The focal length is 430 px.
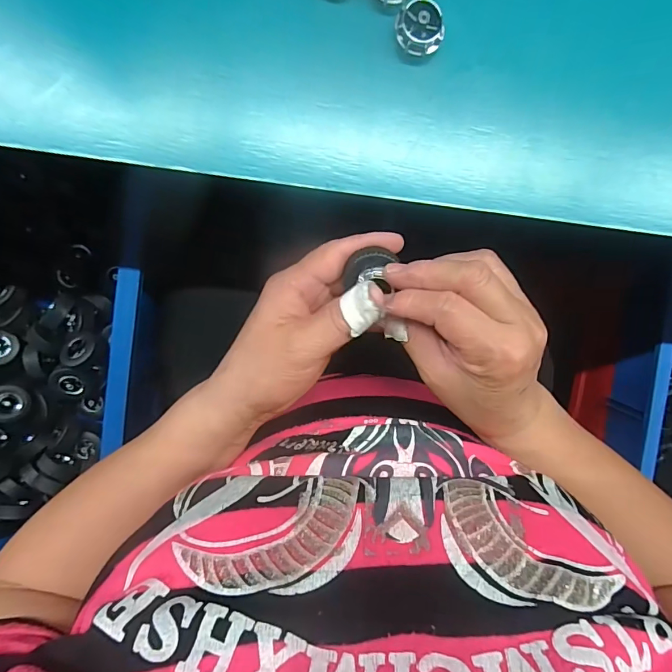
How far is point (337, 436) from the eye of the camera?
10.48 inches

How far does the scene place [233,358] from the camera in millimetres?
260

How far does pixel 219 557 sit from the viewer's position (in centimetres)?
19.0

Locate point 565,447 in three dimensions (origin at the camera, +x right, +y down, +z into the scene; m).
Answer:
(0.153, 0.074, 0.274)

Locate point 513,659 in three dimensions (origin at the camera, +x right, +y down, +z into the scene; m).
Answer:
(0.066, 0.120, 0.154)

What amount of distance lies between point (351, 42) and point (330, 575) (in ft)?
0.86

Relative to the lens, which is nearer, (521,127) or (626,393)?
(521,127)

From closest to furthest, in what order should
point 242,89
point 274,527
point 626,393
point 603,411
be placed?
point 274,527
point 242,89
point 626,393
point 603,411

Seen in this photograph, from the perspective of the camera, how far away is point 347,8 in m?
0.23

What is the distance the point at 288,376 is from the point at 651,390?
423 millimetres

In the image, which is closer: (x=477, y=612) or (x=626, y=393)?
(x=477, y=612)

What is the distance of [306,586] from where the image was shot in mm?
180

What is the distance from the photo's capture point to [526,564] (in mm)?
184

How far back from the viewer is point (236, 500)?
0.22 metres

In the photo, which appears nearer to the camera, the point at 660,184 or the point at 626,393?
the point at 660,184

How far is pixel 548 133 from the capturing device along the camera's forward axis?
24.0cm

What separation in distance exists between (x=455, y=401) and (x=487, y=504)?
61 mm

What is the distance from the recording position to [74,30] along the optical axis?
0.23 meters

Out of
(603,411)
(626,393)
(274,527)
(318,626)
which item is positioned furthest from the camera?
(603,411)

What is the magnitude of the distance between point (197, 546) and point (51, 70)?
240mm

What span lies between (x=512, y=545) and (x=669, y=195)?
0.727 feet

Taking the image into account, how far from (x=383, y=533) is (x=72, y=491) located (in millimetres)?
207

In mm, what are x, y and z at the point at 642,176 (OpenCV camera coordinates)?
(182, -94, 245)
